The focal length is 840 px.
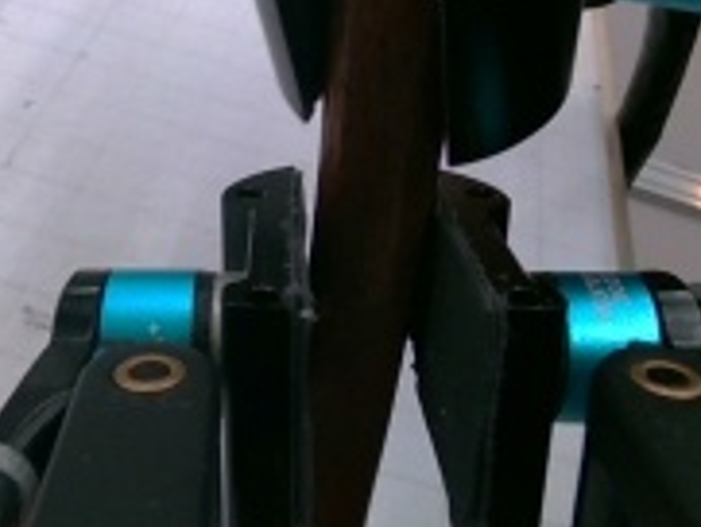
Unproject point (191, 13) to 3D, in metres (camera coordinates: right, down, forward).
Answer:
(-0.061, -0.096, 0.313)

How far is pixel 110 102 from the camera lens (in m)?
0.270

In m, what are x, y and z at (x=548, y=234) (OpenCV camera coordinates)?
(0.065, -0.010, 0.288)

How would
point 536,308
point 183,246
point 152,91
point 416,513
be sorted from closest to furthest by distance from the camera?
point 536,308 → point 416,513 → point 183,246 → point 152,91

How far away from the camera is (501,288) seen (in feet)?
0.273

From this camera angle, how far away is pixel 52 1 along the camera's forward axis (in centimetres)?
29.5

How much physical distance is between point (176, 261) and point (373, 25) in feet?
0.549

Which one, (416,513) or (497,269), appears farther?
(416,513)

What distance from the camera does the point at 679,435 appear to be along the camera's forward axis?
0.068m

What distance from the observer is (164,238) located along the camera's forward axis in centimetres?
24.0

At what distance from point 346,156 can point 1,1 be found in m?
0.251

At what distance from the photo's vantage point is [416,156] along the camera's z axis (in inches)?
3.43

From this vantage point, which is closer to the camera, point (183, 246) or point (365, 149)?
point (365, 149)

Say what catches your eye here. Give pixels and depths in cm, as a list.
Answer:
- dark wooden spoon [385,125]: 8.4 cm

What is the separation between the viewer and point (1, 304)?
0.212 m

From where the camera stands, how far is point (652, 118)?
0.353 metres

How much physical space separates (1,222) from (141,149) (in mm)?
52

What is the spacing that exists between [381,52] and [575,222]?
228mm
